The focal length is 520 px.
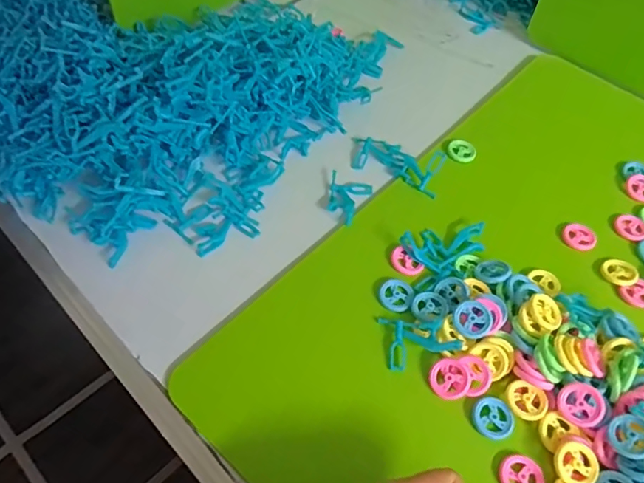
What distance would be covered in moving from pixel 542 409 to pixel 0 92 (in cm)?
51.8

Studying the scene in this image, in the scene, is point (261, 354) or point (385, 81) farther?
point (385, 81)

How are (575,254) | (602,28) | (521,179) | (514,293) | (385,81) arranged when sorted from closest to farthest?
(514,293)
(575,254)
(521,179)
(385,81)
(602,28)

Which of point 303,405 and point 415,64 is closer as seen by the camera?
point 303,405

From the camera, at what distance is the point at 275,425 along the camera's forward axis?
1.222ft

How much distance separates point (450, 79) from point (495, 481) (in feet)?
1.420

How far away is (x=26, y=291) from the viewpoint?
92.2cm

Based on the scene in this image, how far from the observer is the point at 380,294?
0.426 metres

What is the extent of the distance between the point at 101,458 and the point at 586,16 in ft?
3.031

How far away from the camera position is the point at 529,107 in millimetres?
563

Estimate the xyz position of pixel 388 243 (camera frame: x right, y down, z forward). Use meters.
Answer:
(0.060, 0.002, 0.461)

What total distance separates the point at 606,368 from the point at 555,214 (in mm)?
164

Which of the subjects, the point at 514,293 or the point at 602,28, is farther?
the point at 602,28

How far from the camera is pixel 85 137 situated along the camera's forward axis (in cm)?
44.3

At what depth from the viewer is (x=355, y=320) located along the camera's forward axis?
414 mm

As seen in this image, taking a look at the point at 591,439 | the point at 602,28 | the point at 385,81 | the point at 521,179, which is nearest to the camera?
the point at 591,439

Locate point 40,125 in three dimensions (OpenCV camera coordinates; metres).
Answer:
(-0.248, -0.102, 0.455)

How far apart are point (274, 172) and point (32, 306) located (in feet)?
2.154

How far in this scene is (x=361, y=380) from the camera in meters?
0.391

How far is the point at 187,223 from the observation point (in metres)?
0.455

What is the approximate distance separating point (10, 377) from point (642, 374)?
90.3 centimetres

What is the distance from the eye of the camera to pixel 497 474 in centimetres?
35.3

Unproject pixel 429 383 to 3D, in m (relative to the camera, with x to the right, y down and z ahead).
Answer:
(0.080, 0.106, 0.385)
